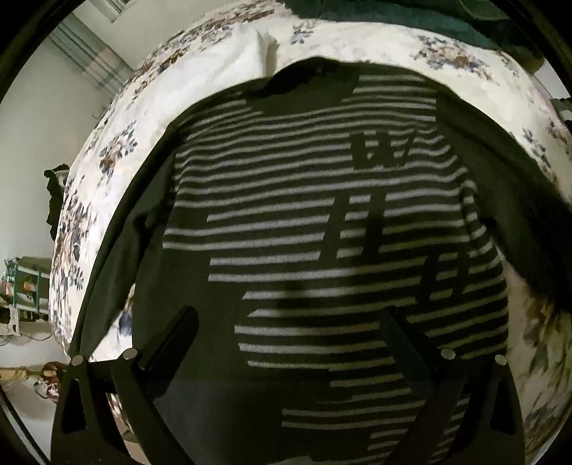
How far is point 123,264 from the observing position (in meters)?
0.276

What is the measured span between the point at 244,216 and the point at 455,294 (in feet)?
0.796

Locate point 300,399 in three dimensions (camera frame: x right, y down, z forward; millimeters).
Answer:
(11, 155, 178)

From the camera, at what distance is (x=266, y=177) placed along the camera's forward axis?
0.826 feet

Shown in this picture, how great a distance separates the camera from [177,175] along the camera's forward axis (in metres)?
0.283

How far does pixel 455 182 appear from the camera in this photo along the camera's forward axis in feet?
0.624

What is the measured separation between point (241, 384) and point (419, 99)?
0.419 m

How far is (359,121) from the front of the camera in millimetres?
241

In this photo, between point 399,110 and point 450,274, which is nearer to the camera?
point 450,274

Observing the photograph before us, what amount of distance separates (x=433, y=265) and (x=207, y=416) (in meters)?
0.304

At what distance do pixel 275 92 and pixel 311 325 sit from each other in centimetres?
32.4

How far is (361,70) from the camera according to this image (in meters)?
0.237

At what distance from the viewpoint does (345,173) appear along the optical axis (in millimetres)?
228

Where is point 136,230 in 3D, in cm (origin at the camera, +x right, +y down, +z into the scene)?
(-22.4, -1.9, 26.5)

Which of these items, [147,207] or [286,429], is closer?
[286,429]

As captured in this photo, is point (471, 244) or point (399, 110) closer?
point (471, 244)

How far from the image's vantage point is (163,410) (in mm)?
203

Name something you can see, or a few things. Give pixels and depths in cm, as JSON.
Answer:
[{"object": "dark striped sweater", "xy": [304, 229], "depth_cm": 22.4}, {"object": "flowered bedspread", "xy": [222, 68], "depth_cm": 29.8}]
